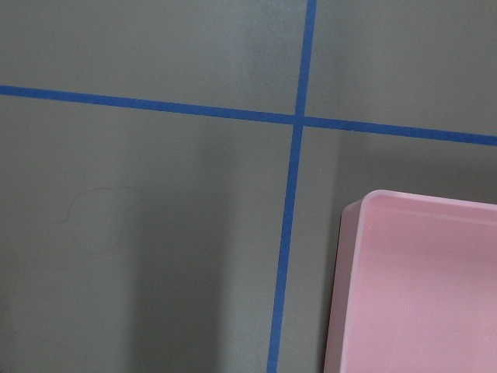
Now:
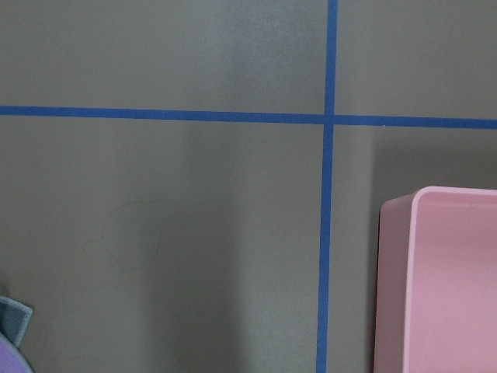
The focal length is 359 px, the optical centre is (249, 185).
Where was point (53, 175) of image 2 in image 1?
[24, 155]
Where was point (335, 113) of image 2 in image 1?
[305, 114]
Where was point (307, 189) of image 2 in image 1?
[272, 187]
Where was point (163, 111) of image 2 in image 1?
[137, 100]
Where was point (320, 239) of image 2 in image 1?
[281, 238]
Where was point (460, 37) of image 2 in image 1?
[433, 50]
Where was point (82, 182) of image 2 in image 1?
[51, 164]
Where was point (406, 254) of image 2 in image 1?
[353, 255]
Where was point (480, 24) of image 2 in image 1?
[453, 39]
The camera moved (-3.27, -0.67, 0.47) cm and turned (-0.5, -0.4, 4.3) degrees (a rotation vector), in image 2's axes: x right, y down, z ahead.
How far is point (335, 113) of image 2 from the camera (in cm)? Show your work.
Same point in image 1: (305, 114)
Lens distortion: small
Without the rotation = (305, 114) rotated by (0.5, 0.4, -4.3) degrees = (302, 107)
Shift in x = 302 - 335 = -33 px
Pixels from centre = 302 - 249 = 53 px
Depth = (focal length × move right - pixels from centre × move ahead) / shift = (359 × (-3.27) - 53 × 0.47) / (-33) = (-1173.93 - 24.91) / (-33) = -1198.84 / (-33) = 36.3 cm
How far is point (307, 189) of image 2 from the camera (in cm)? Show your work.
Same point in image 1: (272, 187)
Lens distortion: small
Without the rotation = (272, 187) rotated by (0.5, 0.4, -4.3) degrees = (274, 182)
Shift in x = 274 - 307 = -33 px
Pixels from centre = 274 - 249 = 25 px
Depth = (focal length × move right - pixels from centre × move ahead) / shift = (359 × (-3.27) - 25 × 0.47) / (-33) = (-1173.93 - 11.75) / (-33) = -1185.68 / (-33) = 35.9 cm
